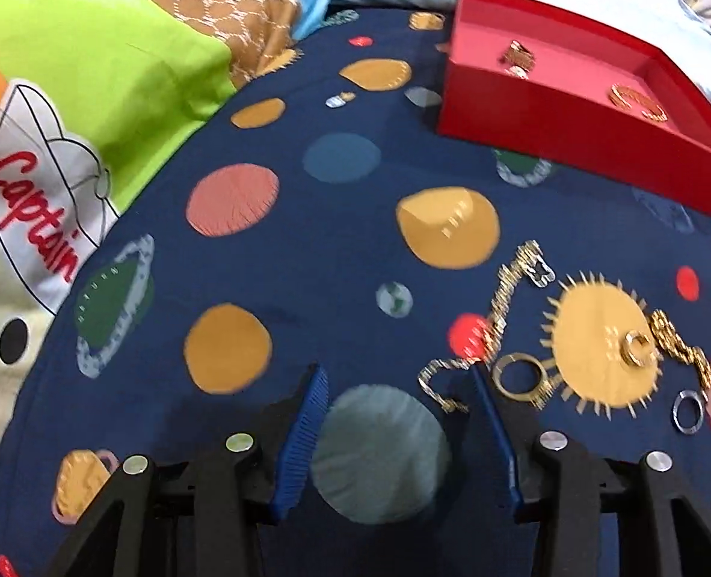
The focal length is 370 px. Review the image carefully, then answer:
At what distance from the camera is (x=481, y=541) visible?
0.099 m

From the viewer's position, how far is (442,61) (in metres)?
0.258

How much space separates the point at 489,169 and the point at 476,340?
10.3 centimetres

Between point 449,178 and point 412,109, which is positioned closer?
point 449,178

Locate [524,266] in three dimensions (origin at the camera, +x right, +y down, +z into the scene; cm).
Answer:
(7.6, -1.0, 15.4)

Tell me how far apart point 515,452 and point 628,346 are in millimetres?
104

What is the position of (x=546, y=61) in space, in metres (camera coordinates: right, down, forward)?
(0.177, -0.218, 0.270)

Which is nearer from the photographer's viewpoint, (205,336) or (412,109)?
(205,336)

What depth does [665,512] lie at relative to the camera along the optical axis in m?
0.042

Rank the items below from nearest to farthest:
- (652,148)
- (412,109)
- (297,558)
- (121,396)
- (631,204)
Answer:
(297,558)
(121,396)
(652,148)
(631,204)
(412,109)

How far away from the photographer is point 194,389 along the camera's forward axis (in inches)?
5.09

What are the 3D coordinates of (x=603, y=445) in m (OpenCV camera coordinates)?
(0.095, 0.064, 0.112)

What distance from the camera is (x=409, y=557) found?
3.86 inches

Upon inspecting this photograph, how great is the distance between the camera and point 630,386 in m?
0.124

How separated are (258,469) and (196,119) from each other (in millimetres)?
240

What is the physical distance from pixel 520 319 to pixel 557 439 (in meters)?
0.078

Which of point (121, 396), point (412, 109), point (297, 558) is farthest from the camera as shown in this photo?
point (412, 109)

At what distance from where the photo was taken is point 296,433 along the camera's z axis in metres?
0.086

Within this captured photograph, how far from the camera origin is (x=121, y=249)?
6.48 inches

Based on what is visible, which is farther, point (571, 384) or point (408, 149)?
point (408, 149)

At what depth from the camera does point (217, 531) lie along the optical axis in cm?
5.3

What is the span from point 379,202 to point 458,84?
0.078m

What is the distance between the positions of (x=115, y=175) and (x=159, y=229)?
2.43 inches
